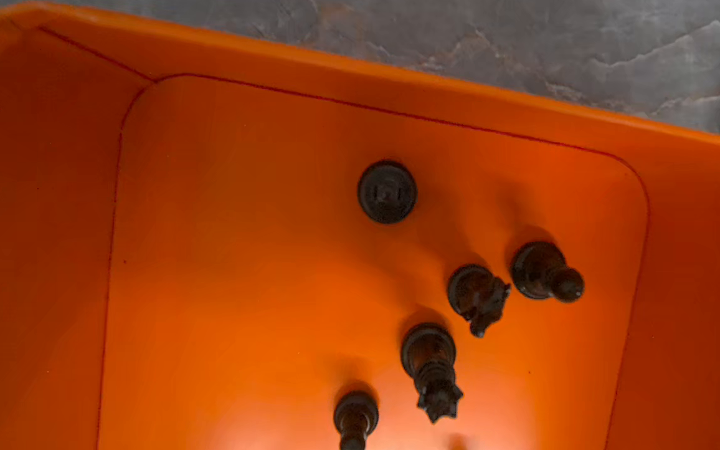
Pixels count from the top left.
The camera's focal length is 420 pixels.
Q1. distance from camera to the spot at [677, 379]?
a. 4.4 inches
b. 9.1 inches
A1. a

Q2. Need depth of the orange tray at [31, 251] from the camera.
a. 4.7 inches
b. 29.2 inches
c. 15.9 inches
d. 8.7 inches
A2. a

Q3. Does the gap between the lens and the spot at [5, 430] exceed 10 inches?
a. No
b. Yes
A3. a

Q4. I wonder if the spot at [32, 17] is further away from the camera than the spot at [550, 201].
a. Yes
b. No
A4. b

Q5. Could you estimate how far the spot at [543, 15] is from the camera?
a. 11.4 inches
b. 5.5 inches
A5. b

